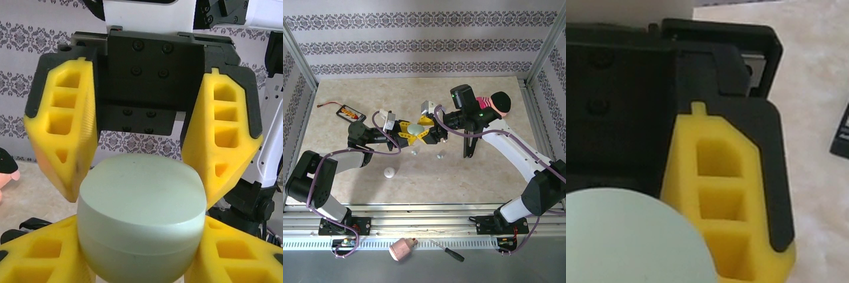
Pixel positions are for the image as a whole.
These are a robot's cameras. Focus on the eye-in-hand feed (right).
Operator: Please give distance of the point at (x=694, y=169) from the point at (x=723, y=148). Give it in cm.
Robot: Approximately 1.0 cm.
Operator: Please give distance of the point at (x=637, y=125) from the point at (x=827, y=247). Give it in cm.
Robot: Approximately 32.3 cm.
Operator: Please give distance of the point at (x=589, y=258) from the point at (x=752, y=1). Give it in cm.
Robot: Approximately 70.1 cm.
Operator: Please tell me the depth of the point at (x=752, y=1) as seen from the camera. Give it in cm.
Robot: Approximately 75.0 cm.
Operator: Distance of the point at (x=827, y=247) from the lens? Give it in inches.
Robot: Approximately 17.3 in.
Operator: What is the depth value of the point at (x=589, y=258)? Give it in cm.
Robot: Approximately 8.3 cm.
